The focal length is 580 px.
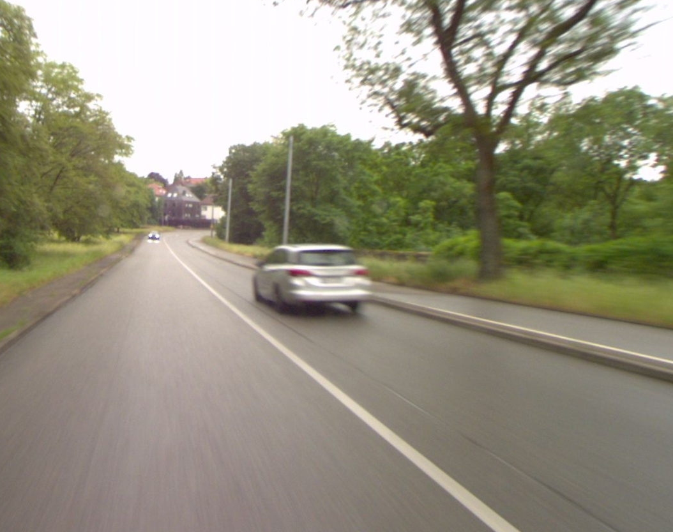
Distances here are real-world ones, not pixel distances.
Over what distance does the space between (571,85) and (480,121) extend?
16.6 feet

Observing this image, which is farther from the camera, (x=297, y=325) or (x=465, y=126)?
(x=465, y=126)

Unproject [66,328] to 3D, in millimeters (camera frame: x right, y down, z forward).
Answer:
(-5050, 1207, 10052)

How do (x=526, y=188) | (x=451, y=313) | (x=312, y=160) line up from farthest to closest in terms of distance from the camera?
(x=526, y=188) → (x=312, y=160) → (x=451, y=313)

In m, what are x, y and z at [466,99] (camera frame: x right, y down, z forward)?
(3.18, -4.55, 17.42)

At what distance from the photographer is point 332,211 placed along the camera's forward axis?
4141 centimetres

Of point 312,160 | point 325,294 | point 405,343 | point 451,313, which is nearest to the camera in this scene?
point 405,343

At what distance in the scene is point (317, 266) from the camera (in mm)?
10924

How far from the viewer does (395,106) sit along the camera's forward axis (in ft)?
69.2

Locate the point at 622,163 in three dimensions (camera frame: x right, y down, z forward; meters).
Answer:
(20.96, -8.21, 54.47)

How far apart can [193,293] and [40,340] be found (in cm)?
855

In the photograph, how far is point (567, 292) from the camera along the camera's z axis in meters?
15.2

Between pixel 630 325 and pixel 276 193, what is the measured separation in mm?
31726

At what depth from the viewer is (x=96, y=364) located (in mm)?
7373

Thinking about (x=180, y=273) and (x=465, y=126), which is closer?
(x=465, y=126)

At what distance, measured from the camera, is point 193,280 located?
22886 millimetres

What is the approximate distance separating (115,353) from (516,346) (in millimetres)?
5863

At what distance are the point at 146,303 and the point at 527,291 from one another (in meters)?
9.12

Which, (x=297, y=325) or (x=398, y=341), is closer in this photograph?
(x=398, y=341)

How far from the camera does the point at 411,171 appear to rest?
60.8 metres

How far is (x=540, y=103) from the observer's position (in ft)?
70.5

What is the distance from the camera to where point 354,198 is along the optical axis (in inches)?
1987

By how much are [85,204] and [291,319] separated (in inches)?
1036
